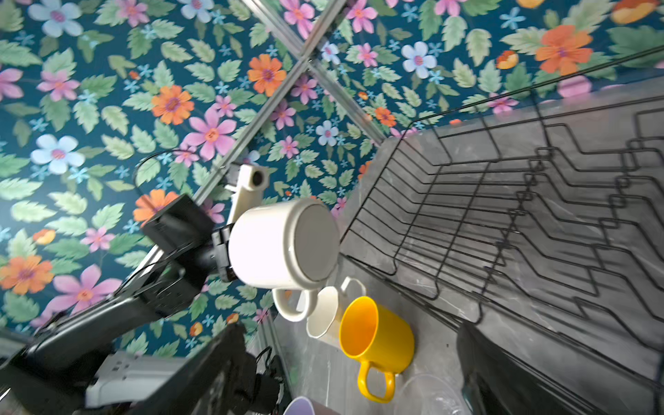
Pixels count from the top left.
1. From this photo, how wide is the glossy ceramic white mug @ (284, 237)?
10.2 centimeters
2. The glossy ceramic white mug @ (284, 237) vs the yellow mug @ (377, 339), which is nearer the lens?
the glossy ceramic white mug
